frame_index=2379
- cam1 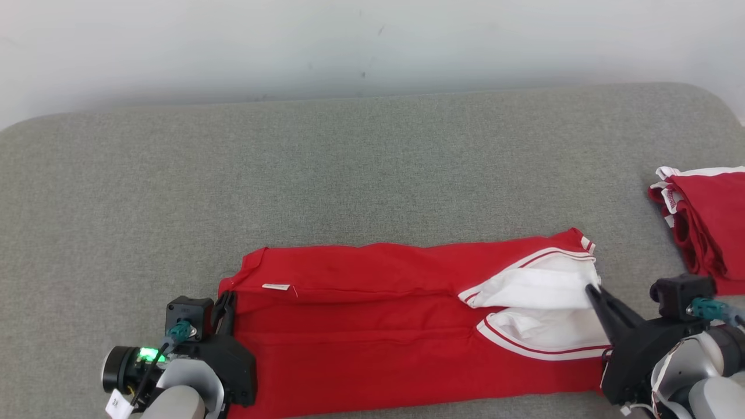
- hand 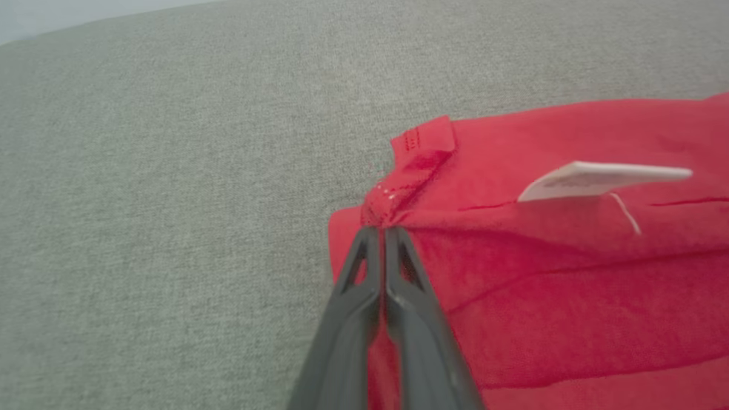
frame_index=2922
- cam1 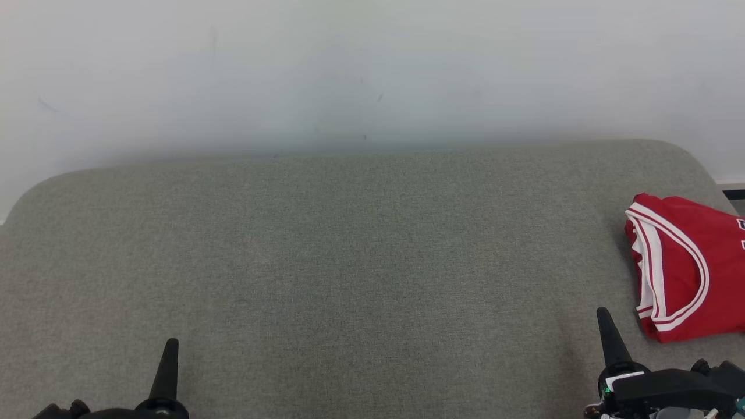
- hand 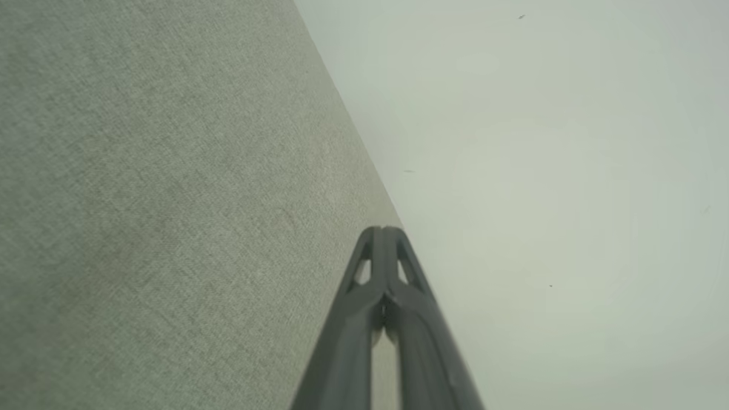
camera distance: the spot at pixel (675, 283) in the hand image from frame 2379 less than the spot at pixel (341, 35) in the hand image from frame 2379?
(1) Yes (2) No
(1) Yes
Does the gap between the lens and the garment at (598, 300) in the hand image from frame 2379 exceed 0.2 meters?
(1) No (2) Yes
(1) No
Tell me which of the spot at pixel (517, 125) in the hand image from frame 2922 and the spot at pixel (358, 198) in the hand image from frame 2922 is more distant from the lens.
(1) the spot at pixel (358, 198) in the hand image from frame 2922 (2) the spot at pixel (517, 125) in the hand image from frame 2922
(2) the spot at pixel (517, 125) in the hand image from frame 2922
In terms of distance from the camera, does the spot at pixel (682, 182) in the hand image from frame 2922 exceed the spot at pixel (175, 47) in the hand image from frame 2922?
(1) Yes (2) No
(1) Yes
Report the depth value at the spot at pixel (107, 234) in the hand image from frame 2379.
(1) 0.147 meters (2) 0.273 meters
(1) 0.147 meters
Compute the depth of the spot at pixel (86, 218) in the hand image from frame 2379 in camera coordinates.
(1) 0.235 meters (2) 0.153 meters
(2) 0.153 meters
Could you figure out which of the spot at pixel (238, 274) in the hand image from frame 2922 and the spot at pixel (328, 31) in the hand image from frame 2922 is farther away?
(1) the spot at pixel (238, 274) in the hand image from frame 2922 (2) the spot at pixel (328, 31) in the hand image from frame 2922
(2) the spot at pixel (328, 31) in the hand image from frame 2922
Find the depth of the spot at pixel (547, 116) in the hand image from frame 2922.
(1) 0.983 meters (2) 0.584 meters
(2) 0.584 meters
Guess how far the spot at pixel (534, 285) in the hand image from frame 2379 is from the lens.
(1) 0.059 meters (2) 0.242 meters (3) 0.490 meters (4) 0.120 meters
(4) 0.120 meters
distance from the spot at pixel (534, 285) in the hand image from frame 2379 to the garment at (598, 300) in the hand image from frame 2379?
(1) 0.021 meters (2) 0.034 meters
(1) 0.021 meters
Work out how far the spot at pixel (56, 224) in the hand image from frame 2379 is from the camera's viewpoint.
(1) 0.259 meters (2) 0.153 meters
(2) 0.153 meters
